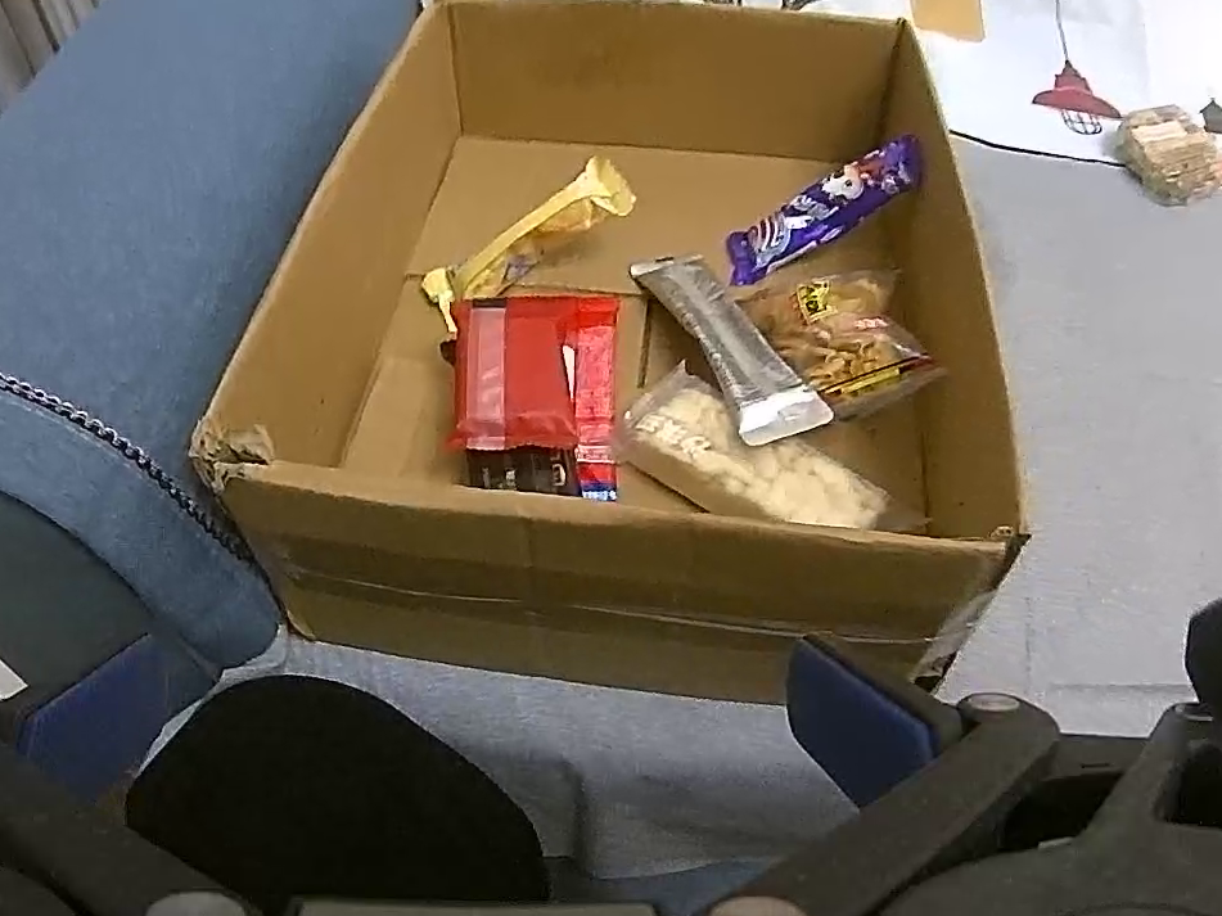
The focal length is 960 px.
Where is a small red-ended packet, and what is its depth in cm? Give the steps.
Location: (512, 400)
Opposite edges: (455, 374), (567, 374)
Span in pixels = 567 - 455 = 112 px
Actual span ~ 4.8 cm
Distance from the camera = focal length * actual span / span in pixels = 960 * 4.8 / 112 = 41.1 cm
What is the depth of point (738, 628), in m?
0.326
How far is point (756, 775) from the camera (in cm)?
35.8
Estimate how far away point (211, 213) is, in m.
0.409
